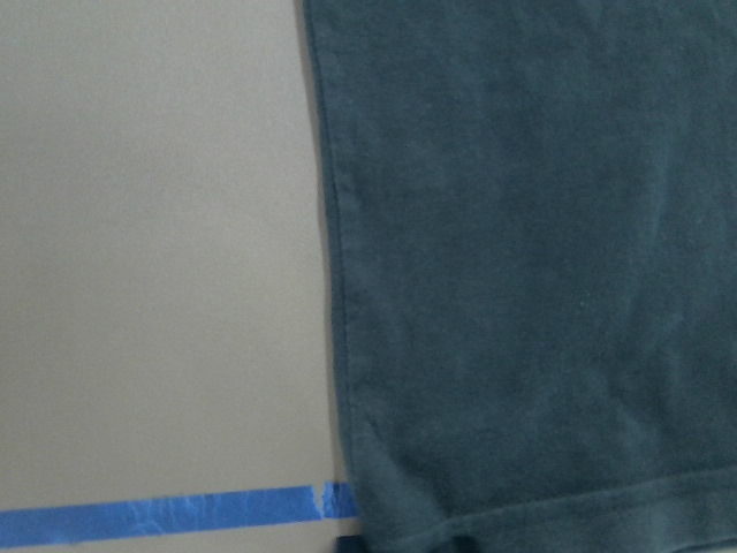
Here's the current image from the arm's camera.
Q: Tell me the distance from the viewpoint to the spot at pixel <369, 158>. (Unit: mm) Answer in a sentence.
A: From where the picture was taken, the spot at pixel <369, 158> is about 187 millimeters away.
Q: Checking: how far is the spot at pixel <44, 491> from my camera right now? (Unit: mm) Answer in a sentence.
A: The spot at pixel <44, 491> lies at roughly 157 millimeters from the camera.
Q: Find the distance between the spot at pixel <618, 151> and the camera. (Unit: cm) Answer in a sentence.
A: Looking through the camera, the spot at pixel <618, 151> is about 21.0 centimeters away.
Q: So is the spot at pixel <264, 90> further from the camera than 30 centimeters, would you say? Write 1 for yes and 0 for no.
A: 0
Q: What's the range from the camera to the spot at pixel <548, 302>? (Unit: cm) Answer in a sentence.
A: The depth of the spot at pixel <548, 302> is 19.9 centimeters.
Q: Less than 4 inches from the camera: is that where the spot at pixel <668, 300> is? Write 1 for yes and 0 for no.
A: 0
